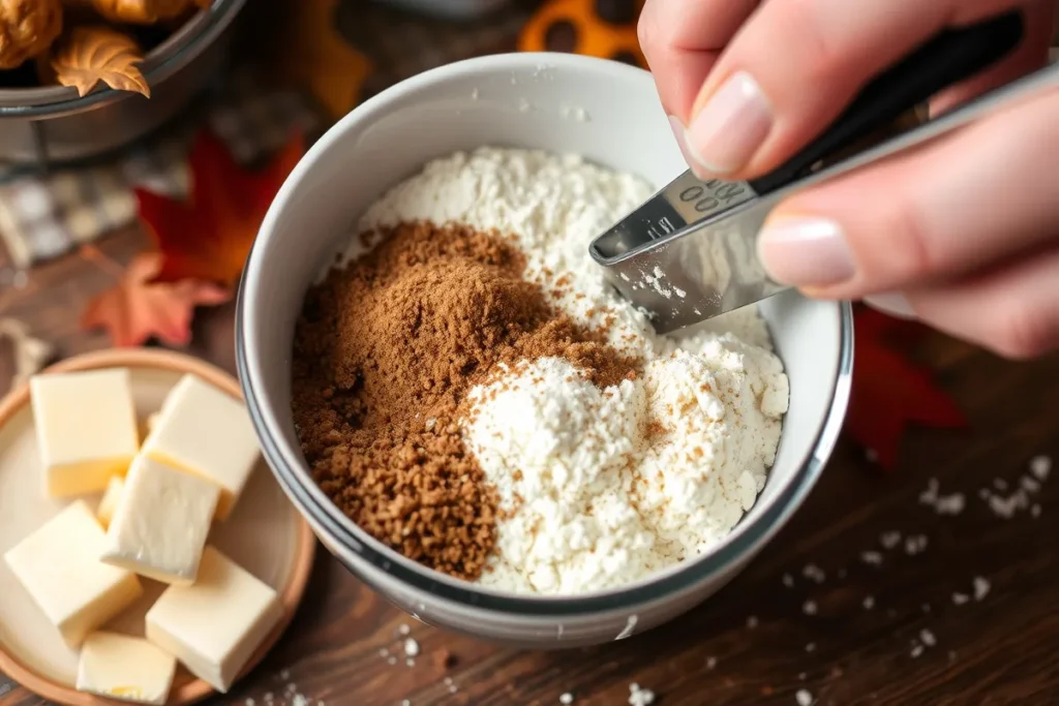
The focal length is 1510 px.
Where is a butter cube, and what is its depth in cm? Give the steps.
Pixel: (215, 619)
Edges: (175, 654), (260, 580)
Size in the image = sqrt((260 - 175)**2 + (654 - 580)**2) = 113 px
Actual size ~ 2.6 cm
Distance = focal length * actual size / size in the image = 1510 * 2.6 / 113 = 34.7 cm
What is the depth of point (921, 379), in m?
0.39
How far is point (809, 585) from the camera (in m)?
0.37
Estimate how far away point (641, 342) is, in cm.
33.6
